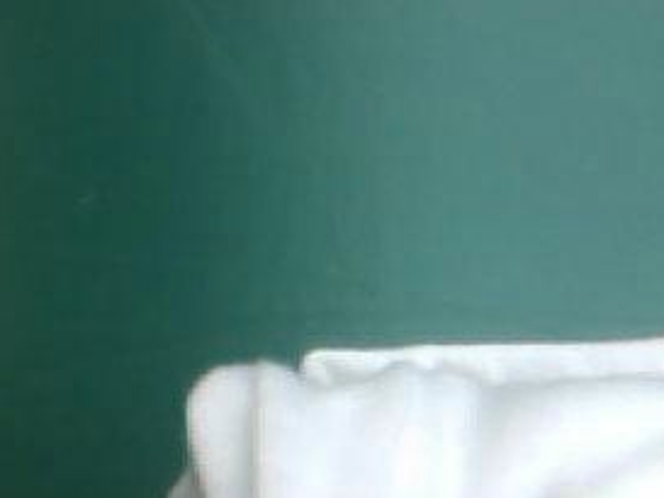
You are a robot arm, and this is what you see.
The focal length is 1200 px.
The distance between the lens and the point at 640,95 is 22.4 centimeters.
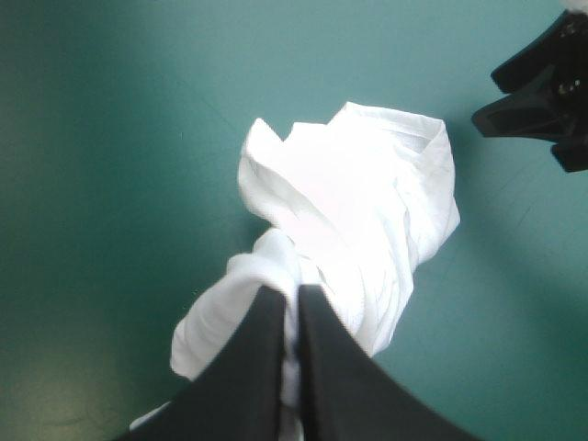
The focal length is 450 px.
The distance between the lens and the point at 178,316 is 35.1 centimeters.
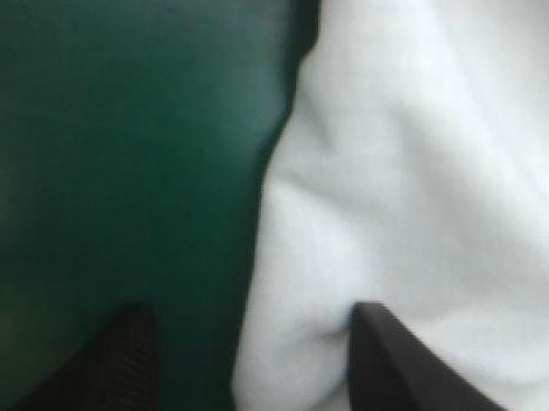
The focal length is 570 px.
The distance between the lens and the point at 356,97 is 10.5 centimeters.
